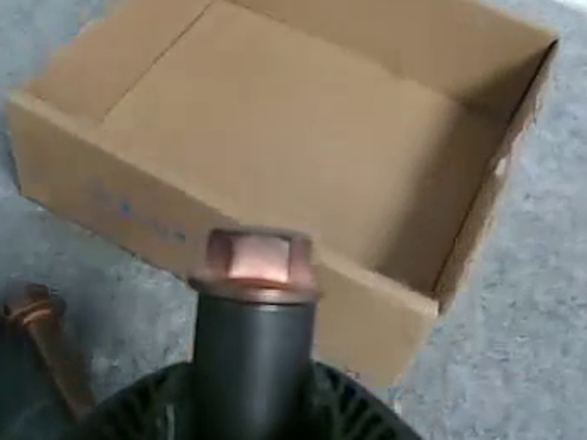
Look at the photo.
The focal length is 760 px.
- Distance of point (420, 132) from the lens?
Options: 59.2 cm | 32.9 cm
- 32.9 cm
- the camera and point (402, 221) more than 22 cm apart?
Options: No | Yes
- Yes
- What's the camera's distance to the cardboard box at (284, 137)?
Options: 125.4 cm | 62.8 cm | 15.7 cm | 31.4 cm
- 31.4 cm
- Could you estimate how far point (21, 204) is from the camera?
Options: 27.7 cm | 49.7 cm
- 27.7 cm
